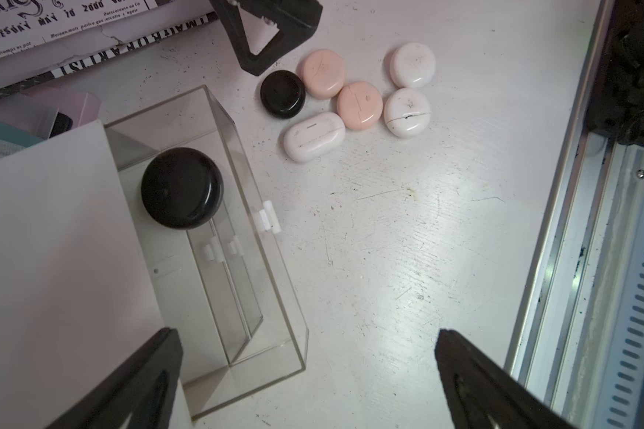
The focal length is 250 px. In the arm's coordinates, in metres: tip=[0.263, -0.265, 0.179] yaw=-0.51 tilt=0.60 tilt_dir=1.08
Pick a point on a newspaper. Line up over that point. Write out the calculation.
Newspaper: at (64, 13)
Spot straight below the gripper: (321, 276)
Offset right in the picture ≈ -0.233 m
Offset up in the picture ≈ 0.227 m
Picture right, in the arm's axes = (cos(yaw), sin(yaw)) = (cos(-0.51), sin(-0.51)) = (0.873, -0.488)
Picture up, in the arm's axes = (-sin(yaw), cos(yaw)) = (0.488, 0.873)
Move = offset right × picture right + offset up × picture up = -0.233 × (0.873, -0.488) + 0.227 × (0.488, 0.873) = (-0.093, 0.312) m
Target = tip + move = (0.263, -0.265) + (-0.093, 0.312) = (0.170, 0.047) m
Distance to move = √((-0.093)² + 0.312²) = 0.326 m
Already lined up (within 0.02 m)? 0.326 ≥ 0.02, so no
